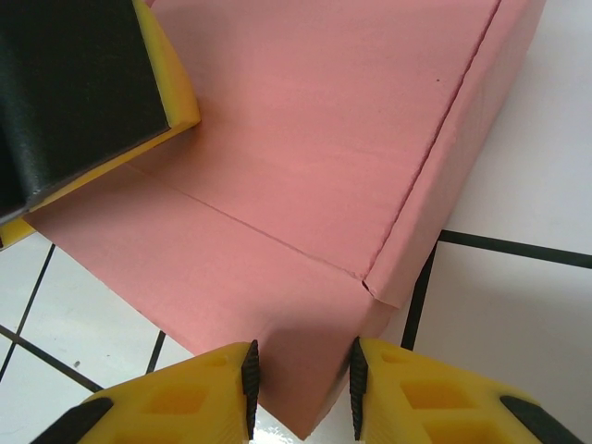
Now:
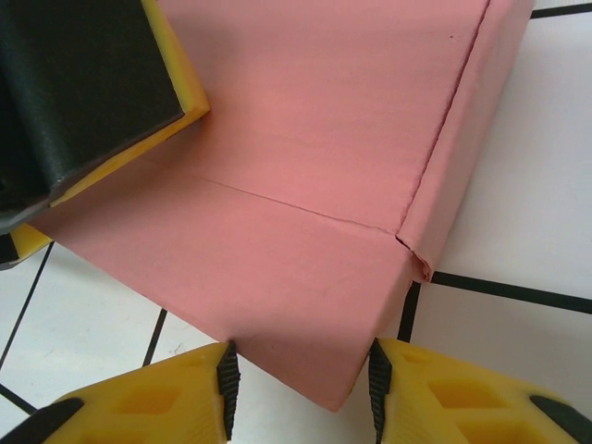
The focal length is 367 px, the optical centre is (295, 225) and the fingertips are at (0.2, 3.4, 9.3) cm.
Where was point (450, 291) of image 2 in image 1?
[460, 250]
